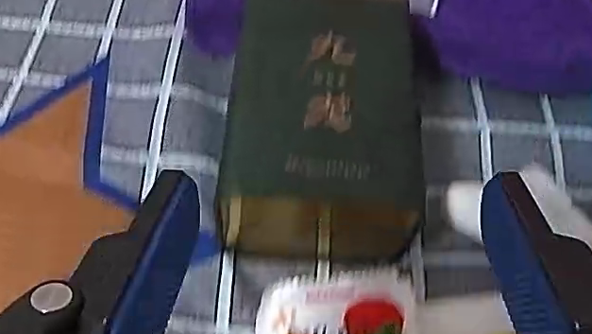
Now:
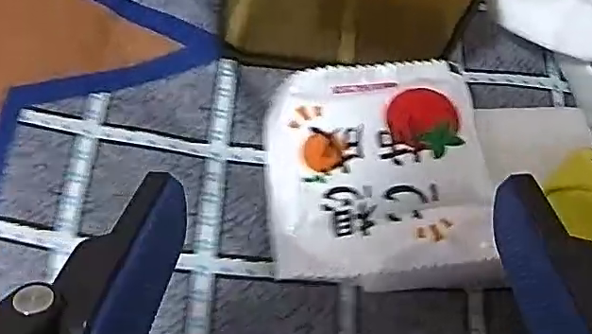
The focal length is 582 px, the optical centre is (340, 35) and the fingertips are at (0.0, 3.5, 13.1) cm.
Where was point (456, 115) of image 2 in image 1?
[400, 317]
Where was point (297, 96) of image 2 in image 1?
[278, 302]
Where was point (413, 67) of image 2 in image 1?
[371, 273]
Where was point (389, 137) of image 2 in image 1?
out of view
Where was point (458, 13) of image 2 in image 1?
[410, 226]
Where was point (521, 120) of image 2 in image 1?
[456, 311]
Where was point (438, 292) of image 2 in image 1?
out of view
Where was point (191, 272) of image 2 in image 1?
out of view
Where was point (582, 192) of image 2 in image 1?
out of view
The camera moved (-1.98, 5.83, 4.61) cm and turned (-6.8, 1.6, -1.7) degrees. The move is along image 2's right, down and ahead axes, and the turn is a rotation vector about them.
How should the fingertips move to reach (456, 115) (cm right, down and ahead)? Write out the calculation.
In image 1: (400, 317)
Lens distortion: too large to triangulate
Depth by eye ≈ 16.4 cm
Right of the camera = (x − centre x) × depth ÷ focal length = (456 − 340) × 16.4 ÷ 582 = 3.3 cm
Down from the camera = (y − centre y) × depth ÷ focal length = (115 − 35) × 16.4 ÷ 582 = 2.3 cm
Offset = (right, down, depth) − fingertips = (3.3, 2.3, 16.4) − (0.0, 3.5, 13.1) = (3.3, -1.2, 3.3) cm
Would closing now pinch that exact spot? no
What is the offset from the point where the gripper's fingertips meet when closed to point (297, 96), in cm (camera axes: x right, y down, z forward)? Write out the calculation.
In image 1: (278, 302)
Lens distortion: too large to triangulate
Depth by eye ≈ 16.6 cm
Right of the camera = (x − centre x) × depth ÷ focal length = (297 − 340) × 16.6 ÷ 582 = -1.2 cm
Down from the camera = (y − centre y) × depth ÷ focal length = (96 − 35) × 16.6 ÷ 582 = 1.7 cm
Offset = (right, down, depth) − fingertips = (-1.2, 1.7, 16.6) − (0.0, 3.5, 13.1) = (-1.2, -1.8, 3.5) cm
Would closing now pinch that exact spot? no
